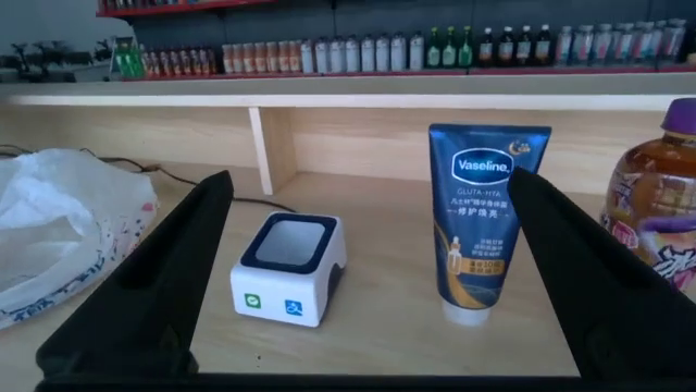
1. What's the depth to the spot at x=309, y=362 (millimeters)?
314 mm
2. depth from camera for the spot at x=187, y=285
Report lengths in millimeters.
87 mm
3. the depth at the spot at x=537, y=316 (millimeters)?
353 mm
